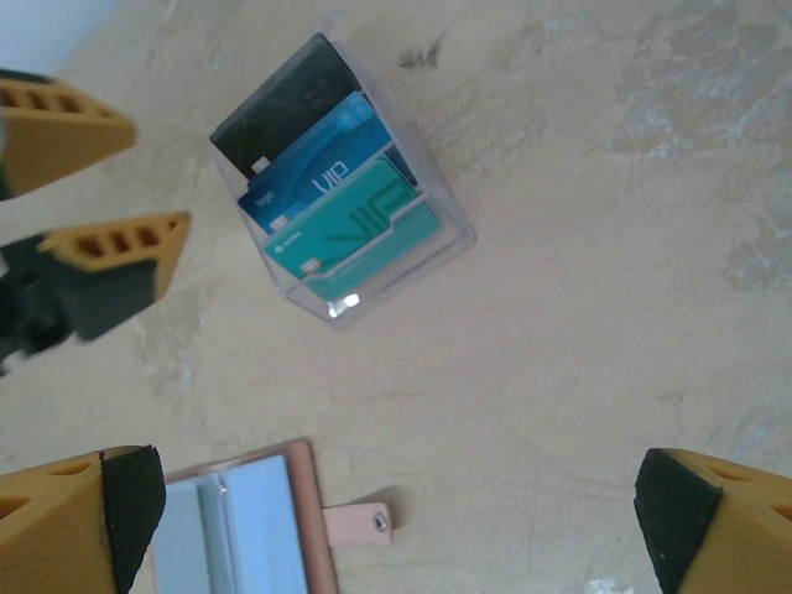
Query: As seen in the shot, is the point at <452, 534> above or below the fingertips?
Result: Below.
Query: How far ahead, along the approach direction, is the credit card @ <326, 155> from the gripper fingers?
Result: 20.1cm.
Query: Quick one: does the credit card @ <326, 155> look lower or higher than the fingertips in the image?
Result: Higher.
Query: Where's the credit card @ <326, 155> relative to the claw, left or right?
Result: Left.
